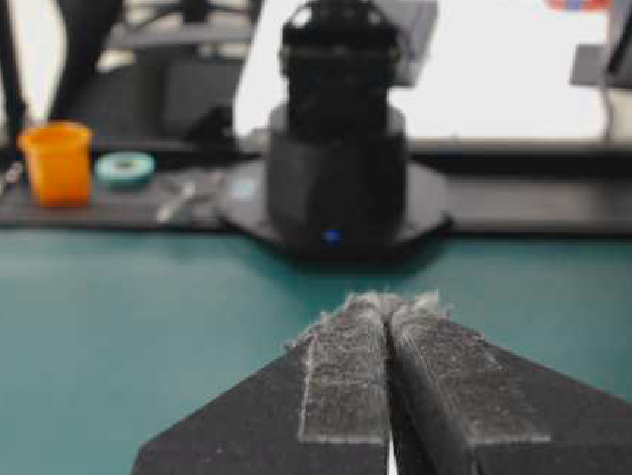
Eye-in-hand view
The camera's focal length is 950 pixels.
(1) Need to know the nearer one: the point at (145,129) or the orange cup at (57,161).
Solution: The orange cup at (57,161).
(2) Does the point at (593,191) or the point at (115,16) sit farther from the camera?
Solution: The point at (115,16).
(3) how far away is the point at (49,358) from the camera in this shot
[mm] Roughly is fine.
Solution: Approx. 665 mm.
(4) Is the separation between the point at (225,183) and the camera under 500 mm? (yes/no)
Solution: No.
